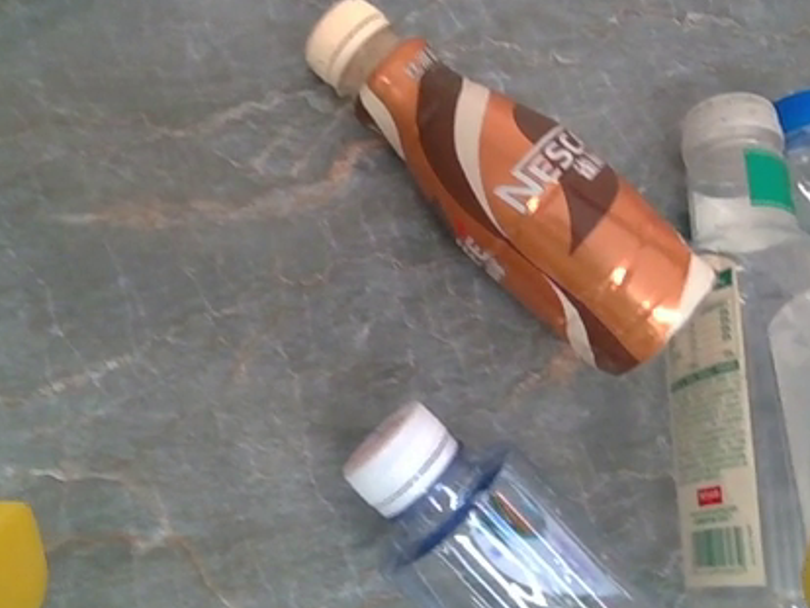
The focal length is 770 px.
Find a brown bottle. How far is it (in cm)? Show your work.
Position in the image: (521, 186)
Edge pixels: (325, 13), (674, 335)
Apparent span = sqrt((674 - 325)^2 + (335 - 13)^2) = 475 px
True span ≈ 16.3 cm
Distance from the camera = focal length * true span / apparent span = 770 * 16.3 / 475 = 26.4 cm
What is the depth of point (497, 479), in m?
0.217
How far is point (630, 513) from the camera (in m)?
0.287
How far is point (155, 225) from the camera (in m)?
0.254
